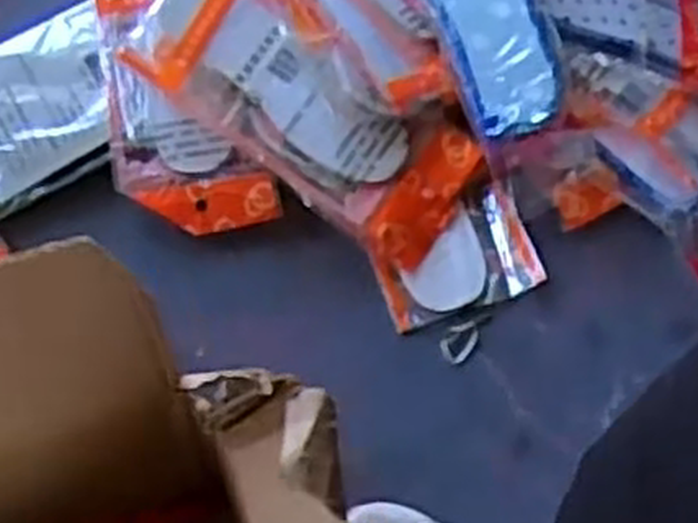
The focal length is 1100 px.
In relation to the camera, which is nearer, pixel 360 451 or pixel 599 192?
pixel 360 451

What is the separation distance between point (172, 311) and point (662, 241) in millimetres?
288

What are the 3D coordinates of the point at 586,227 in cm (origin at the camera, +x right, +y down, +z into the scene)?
(14.0, -1.9, 66.0)

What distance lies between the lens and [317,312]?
63.3cm

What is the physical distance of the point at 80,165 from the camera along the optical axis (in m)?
0.65

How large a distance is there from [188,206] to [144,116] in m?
0.06

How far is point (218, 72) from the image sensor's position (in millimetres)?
645

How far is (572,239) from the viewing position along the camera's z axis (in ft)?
2.15

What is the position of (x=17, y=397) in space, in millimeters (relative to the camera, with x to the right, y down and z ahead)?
(-122, 50, 398)

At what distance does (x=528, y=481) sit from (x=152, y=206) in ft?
0.88

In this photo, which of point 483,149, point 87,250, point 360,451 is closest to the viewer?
point 87,250

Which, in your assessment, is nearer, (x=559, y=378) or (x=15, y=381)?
(x=15, y=381)

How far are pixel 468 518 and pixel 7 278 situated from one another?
0.992 feet

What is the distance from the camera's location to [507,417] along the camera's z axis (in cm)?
61.5

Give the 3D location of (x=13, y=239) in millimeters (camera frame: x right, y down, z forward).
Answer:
(-199, -13, 647)

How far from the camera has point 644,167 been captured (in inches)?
25.87

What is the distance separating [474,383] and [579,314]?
7.4 cm

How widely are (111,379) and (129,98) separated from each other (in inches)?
11.45

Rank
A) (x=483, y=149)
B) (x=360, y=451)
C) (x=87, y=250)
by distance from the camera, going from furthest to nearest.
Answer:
1. (x=483, y=149)
2. (x=360, y=451)
3. (x=87, y=250)

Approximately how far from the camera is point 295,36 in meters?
0.65

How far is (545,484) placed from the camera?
59.4cm

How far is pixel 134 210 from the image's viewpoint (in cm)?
64.7
